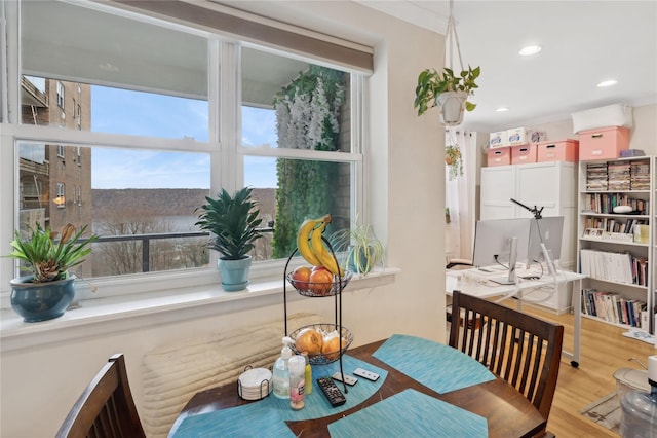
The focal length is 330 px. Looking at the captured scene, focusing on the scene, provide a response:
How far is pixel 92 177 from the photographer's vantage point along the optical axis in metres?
1.37

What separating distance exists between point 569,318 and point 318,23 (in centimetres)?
410

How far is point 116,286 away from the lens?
1.38m

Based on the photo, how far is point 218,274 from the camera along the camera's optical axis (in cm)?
159

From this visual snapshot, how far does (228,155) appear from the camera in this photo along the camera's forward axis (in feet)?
5.25

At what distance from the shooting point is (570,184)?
3873 mm

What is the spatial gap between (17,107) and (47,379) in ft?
3.24

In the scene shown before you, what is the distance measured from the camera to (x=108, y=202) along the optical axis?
140 centimetres

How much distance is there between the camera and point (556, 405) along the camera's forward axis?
7.21 feet

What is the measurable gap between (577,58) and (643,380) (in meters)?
2.27

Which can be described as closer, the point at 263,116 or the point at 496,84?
the point at 263,116

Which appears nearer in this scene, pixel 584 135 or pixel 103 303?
pixel 103 303

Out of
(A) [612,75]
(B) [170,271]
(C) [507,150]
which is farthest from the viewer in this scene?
(C) [507,150]

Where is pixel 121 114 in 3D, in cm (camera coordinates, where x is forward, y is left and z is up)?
(140, 88, 44)

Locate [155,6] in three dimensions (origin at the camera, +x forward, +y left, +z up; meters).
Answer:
(1.34, 0.71, 0.87)

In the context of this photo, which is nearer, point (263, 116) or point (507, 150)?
point (263, 116)

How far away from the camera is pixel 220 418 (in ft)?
3.04

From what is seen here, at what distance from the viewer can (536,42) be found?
2244mm

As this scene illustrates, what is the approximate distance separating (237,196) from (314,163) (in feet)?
1.99

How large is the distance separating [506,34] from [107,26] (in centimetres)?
226

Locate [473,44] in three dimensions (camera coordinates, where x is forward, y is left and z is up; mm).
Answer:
(2277, -1007, 1206)

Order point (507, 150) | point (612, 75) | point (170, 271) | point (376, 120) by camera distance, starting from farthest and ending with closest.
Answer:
point (507, 150)
point (612, 75)
point (376, 120)
point (170, 271)

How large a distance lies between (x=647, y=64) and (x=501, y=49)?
1.35 metres
